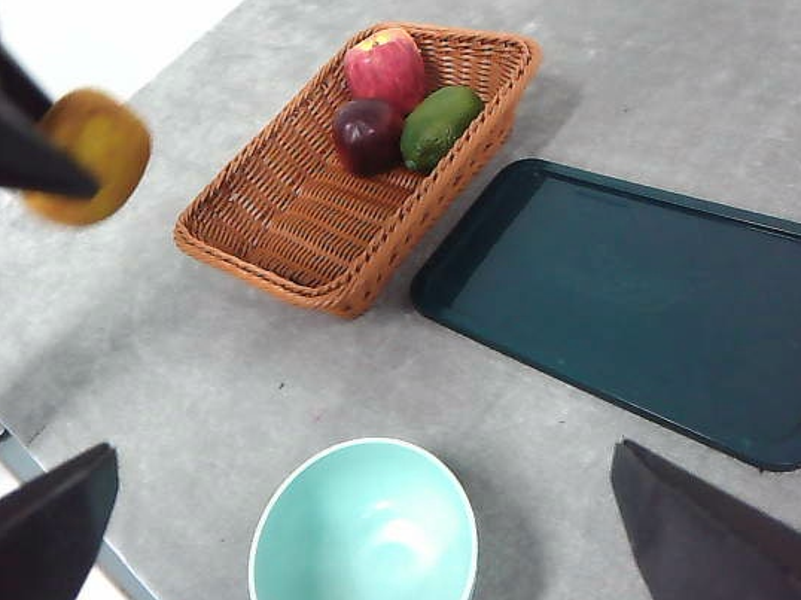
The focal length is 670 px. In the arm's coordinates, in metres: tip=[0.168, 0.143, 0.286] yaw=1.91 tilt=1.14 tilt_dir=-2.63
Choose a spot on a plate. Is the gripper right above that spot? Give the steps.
Plate: pixel (636, 297)
Where the gripper would land: below the picture
Error right in the picture ≈ 0.091 m
Error up in the picture ≈ 0.232 m
Picture right, in the arm's axes = (cos(yaw), sin(yaw)) = (cos(1.91), sin(1.91)) = (-0.333, 0.943)
Picture up, in the arm's axes = (-sin(yaw), cos(yaw)) = (-0.943, -0.333)
Move = error right * picture right + error up * picture up = 0.091 * (-0.333, 0.943) + 0.232 * (-0.943, -0.333) = (-0.249, 0.009) m
New position = tip + move = (0.168, 0.143) + (-0.249, 0.009) = (-0.081, 0.152) m
Length of the move = sqrt((-0.249)^2 + 0.009^2) = 0.249 m
Lined up (within 0.02 m)? 0.249 >= 0.02, so no
